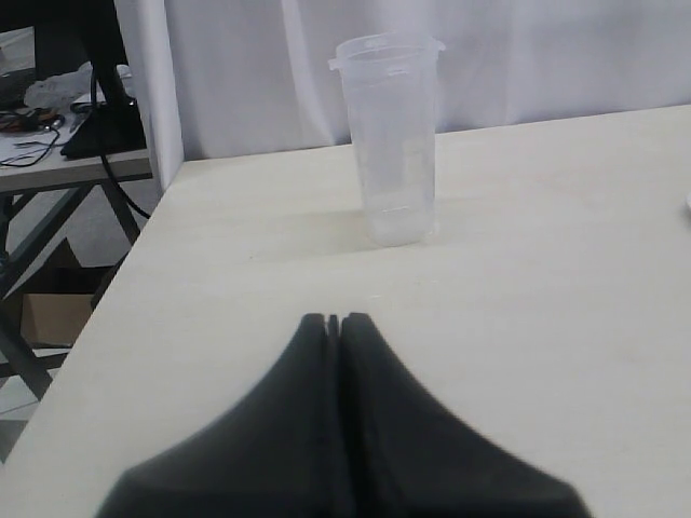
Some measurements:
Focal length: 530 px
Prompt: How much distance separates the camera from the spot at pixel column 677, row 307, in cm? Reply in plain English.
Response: From the viewpoint of this photo, the spot at pixel column 677, row 307 is 37.4 cm away.

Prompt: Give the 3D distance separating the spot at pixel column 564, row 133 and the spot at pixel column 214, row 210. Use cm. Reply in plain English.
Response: From the spot at pixel column 564, row 133 to the spot at pixel column 214, row 210 it is 41.5 cm.

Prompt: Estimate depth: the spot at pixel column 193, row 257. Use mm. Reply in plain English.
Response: The range from the camera to the spot at pixel column 193, row 257 is 505 mm.

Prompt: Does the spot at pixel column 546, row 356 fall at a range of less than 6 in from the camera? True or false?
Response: False

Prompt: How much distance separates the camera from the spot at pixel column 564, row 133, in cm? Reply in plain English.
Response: From the lens, the spot at pixel column 564, row 133 is about 63.2 cm away.

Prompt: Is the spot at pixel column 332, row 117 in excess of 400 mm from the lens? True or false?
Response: True

